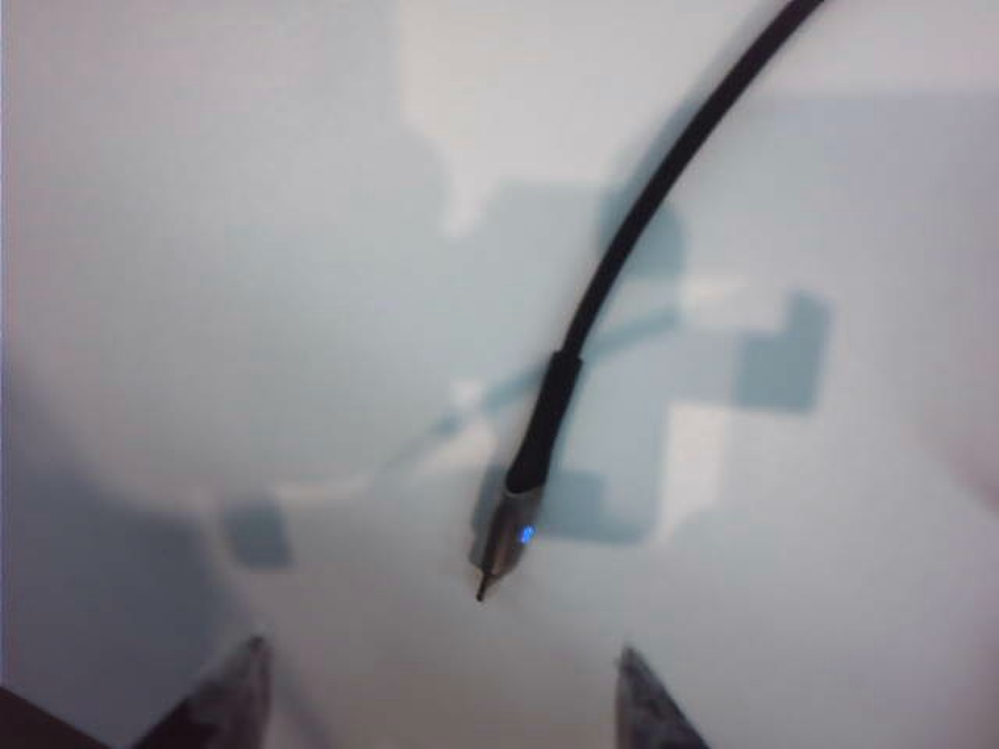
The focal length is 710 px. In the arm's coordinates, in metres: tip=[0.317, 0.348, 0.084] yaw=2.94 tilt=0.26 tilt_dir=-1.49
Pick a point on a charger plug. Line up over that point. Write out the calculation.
Charger plug: pixel (508, 539)
Spot straight below the gripper: (485, 493)
Offset right in the picture: about 0.005 m
Offset up in the picture: about -0.008 m
Picture right, in the arm's axes = (cos(yaw), sin(yaw)) = (cos(2.94), sin(2.94)) = (-0.980, 0.200)
Picture up, in the arm's axes = (-sin(yaw), cos(yaw)) = (-0.200, -0.980)
Move = offset right * picture right + offset up * picture up = 0.005 * (-0.980, 0.200) + (-0.008) * (-0.200, -0.980) = (-0.003, 0.009) m
Goal = tip + move = (0.317, 0.348) + (-0.003, 0.009) = (0.314, 0.357) m
Distance to move = sqrt((-0.003)^2 + 0.009^2) = 0.009 m
Lined up before the move (within 0.02 m)? 0.009 < 0.02, so yes
